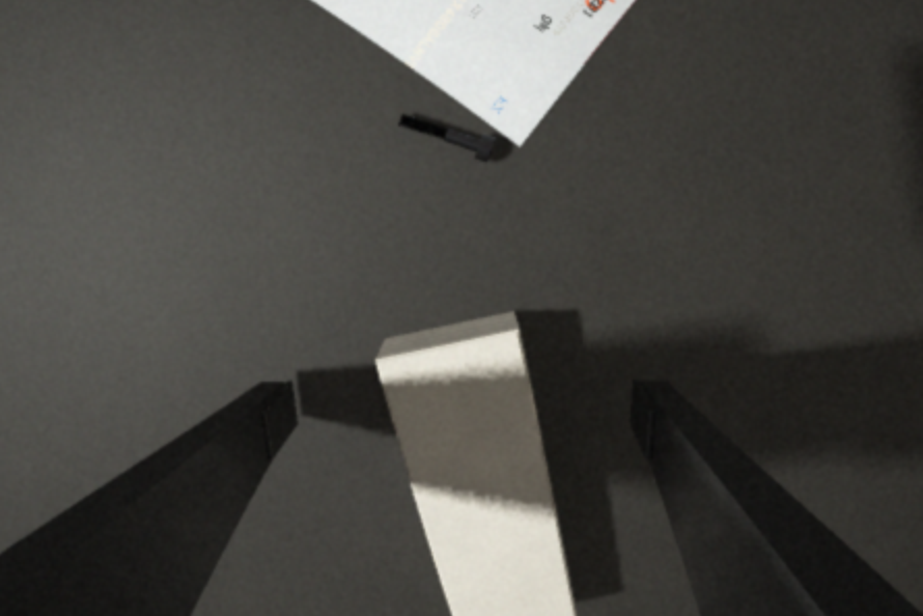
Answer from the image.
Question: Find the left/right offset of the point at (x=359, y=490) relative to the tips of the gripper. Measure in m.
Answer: 0.026 left

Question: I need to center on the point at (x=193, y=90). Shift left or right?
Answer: left

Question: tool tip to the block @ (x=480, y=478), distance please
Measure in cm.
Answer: 1.7

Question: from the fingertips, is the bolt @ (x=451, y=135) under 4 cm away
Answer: nope

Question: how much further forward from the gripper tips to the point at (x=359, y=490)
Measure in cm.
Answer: 0.6

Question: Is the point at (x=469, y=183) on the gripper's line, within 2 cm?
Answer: nope

